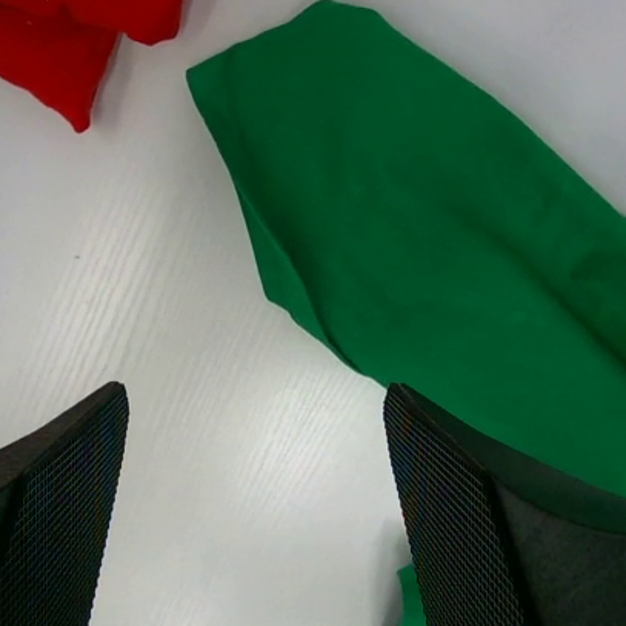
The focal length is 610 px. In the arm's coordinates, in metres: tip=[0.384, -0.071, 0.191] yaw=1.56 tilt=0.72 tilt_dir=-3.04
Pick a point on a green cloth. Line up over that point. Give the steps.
Green cloth: at (425, 234)
Going straight down, the gripper lands at: (289, 311)
Offset right in the picture ~ 0.068 m
Offset up in the picture ~ 0.040 m
Picture right, in the arm's axes = (cos(yaw), sin(yaw)) = (cos(1.56), sin(1.56)) = (0.011, 1.000)
Picture up, in the arm's axes = (-sin(yaw), cos(yaw)) = (-1.000, 0.011)
Move = offset right * picture right + offset up * picture up = 0.068 * (0.011, 1.000) + 0.040 * (-1.000, 0.011) = (-0.039, 0.068) m
New position = tip + move = (0.384, -0.071) + (-0.039, 0.068) = (0.345, -0.003) m
Length of the move = sqrt((-0.039)**2 + 0.068**2) = 0.078 m
Lined up before moving (within 0.02 m)? 0.078 >= 0.02, so no
